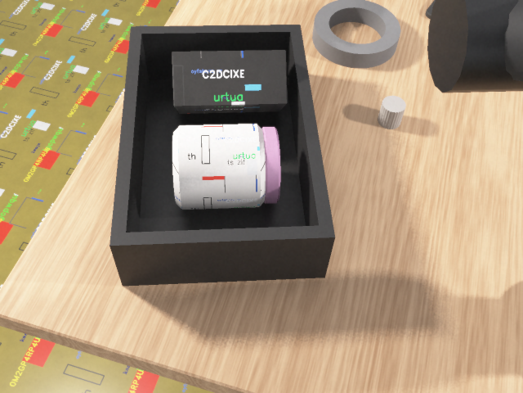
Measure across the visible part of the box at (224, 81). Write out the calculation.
Real span ≈ 12.1 cm
Edges: (173, 82), (286, 80)
Span in pixels = √((286 − 173)² + (82 − 80)²) = 113 px
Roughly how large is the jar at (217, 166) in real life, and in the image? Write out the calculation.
Real span ≈ 10.3 cm
Edges: (172, 167), (279, 165)
Span in pixels = √((279 − 172)² + (167 − 165)²) = 107 px
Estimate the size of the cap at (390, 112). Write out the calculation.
Real span ≈ 3.7 cm
Edges: (386, 127), (396, 97)
Span in pixels = √((396 − 386)² + (127 − 97)²) = 32 px
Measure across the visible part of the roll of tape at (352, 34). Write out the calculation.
Real span ≈ 11.5 cm
Edges: (312, 34), (400, 34)
Span in pixels = 400 − 312 = 88 px
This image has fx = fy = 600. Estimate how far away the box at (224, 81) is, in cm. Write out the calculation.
Distance from the camera = focal length × real span ÷ span in pixels = 600 × 12.1 ÷ 113 = 64.2 cm
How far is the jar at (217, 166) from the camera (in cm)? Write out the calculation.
Distance from the camera = focal length × real span ÷ span in pixels = 600 × 10.3 ÷ 107 = 57.8 cm
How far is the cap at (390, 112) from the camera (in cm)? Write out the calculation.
Distance from the camera = focal length × real span ÷ span in pixels = 600 × 3.7 ÷ 32 = 69.4 cm
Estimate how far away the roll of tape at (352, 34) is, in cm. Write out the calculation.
Distance from the camera = focal length × real span ÷ span in pixels = 600 × 11.5 ÷ 88 = 78.4 cm
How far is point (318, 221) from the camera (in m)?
0.549
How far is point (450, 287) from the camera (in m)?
0.598
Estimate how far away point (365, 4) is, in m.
0.827
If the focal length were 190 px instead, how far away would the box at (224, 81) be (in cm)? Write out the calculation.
Distance from the camera = focal length × real span ÷ span in pixels = 190 × 12.1 ÷ 113 = 20.3 cm
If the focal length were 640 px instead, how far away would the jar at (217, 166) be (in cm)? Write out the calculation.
Distance from the camera = focal length × real span ÷ span in pixels = 640 × 10.3 ÷ 107 = 61.6 cm
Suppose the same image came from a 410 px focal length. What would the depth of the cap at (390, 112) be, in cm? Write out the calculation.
Distance from the camera = focal length × real span ÷ span in pixels = 410 × 3.7 ÷ 32 = 47.4 cm
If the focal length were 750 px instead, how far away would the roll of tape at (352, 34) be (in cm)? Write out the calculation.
Distance from the camera = focal length × real span ÷ span in pixels = 750 × 11.5 ÷ 88 = 98.0 cm
